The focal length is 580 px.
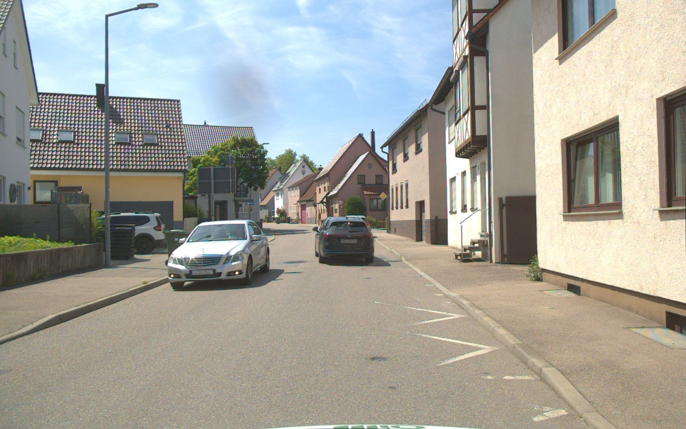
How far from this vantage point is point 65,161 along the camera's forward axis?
3115 cm

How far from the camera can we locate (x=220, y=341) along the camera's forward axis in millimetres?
7209

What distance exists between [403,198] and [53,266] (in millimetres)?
25132

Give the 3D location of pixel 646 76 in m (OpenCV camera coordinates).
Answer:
(3.88, -1.67, 7.52)

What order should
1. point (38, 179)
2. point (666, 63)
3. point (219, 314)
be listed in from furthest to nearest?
point (38, 179), point (219, 314), point (666, 63)

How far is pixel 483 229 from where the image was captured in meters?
18.5

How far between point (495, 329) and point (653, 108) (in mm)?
3373

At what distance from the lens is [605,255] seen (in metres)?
9.00

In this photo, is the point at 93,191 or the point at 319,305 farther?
the point at 93,191

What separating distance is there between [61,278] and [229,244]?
461 cm

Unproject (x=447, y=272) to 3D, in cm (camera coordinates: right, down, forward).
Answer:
(257, 151, 1495)

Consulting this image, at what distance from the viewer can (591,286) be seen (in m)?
9.67

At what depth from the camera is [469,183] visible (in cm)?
2077

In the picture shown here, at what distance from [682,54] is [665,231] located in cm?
203

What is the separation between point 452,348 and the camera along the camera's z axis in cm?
667

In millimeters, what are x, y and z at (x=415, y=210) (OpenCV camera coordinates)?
(3826, -60, 32969)

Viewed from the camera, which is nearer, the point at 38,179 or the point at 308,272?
the point at 308,272

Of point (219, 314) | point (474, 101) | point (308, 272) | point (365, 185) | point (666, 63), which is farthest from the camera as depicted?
point (365, 185)

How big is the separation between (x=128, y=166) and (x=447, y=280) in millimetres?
24024

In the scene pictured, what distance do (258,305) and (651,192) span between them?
6.36 metres

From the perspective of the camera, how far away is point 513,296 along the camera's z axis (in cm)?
982

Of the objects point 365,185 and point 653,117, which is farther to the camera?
point 365,185

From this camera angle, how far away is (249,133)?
58603 mm
